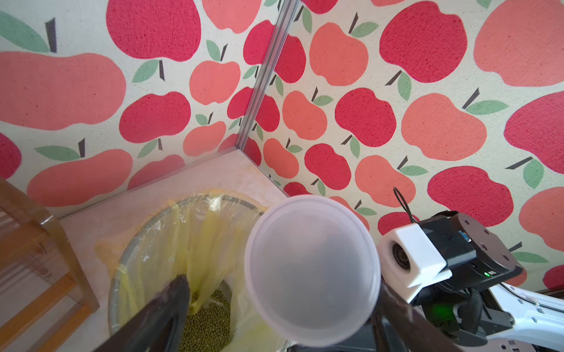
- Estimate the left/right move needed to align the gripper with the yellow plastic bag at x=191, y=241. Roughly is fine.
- Left 14 centimeters
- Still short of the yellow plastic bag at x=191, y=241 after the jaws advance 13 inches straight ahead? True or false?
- False
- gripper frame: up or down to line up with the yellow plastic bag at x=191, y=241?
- Down
